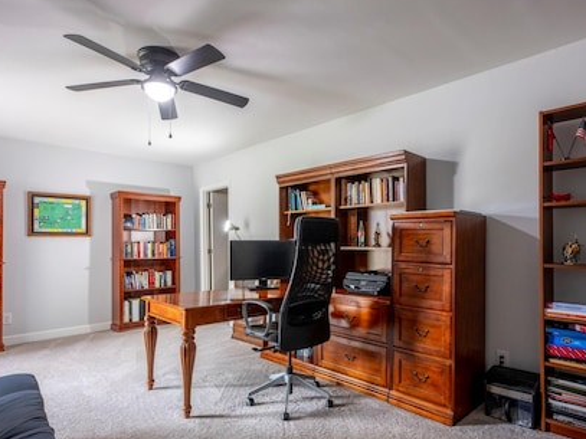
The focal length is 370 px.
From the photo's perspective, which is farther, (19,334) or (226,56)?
(19,334)

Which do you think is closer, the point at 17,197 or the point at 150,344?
the point at 150,344

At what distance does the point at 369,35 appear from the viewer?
245 centimetres

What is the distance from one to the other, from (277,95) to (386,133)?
108cm

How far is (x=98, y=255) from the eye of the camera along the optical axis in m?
5.16

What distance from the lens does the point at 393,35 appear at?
2.44 metres

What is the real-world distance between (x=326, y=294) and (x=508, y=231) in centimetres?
144

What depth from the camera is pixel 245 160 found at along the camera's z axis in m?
5.26

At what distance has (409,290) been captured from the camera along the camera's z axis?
2.66m

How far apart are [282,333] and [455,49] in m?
2.29

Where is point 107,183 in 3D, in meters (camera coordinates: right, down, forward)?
(-2.60, -0.48, 5.32)

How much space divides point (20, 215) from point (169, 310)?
3143 mm

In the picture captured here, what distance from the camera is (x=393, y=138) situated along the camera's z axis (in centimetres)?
349

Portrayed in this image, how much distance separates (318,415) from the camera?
247 centimetres

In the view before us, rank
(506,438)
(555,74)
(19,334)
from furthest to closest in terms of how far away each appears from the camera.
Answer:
(19,334) > (555,74) > (506,438)

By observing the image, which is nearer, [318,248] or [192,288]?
[318,248]

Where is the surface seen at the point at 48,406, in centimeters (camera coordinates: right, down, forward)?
(-181, 139, 266)

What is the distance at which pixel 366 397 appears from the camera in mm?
2742

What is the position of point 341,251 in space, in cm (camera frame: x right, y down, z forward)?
(50, 34, 369)

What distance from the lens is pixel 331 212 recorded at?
3.53 meters

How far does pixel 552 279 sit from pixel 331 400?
1.76 m

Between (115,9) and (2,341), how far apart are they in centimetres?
395

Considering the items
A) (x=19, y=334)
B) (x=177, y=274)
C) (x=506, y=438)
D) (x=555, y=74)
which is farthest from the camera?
(x=177, y=274)
